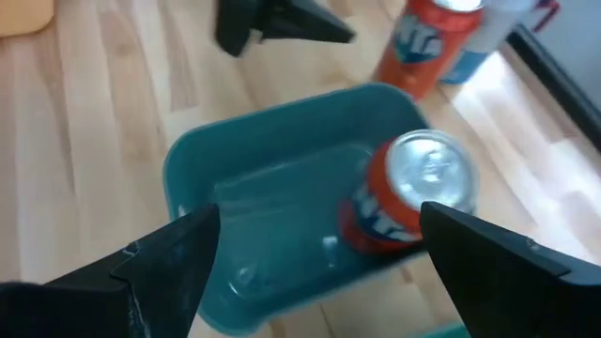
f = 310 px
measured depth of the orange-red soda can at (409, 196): 0.168 m
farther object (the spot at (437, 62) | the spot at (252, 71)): The spot at (252, 71)
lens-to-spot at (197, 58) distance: 0.351 m
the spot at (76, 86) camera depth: 0.322 m
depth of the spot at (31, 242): 0.256 m
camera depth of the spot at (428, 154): 0.180 m
